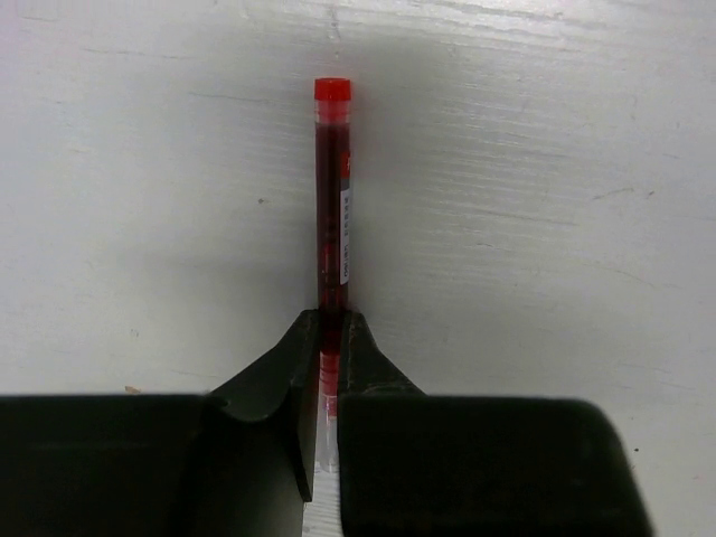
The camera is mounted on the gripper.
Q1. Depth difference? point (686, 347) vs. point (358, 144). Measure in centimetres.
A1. roughly 2.1 centimetres

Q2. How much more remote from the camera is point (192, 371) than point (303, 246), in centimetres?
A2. roughly 2.8 centimetres

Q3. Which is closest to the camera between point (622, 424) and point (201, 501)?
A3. point (201, 501)

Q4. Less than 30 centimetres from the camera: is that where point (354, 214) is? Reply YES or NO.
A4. YES

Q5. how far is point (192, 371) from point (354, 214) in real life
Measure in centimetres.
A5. roughly 8.9 centimetres

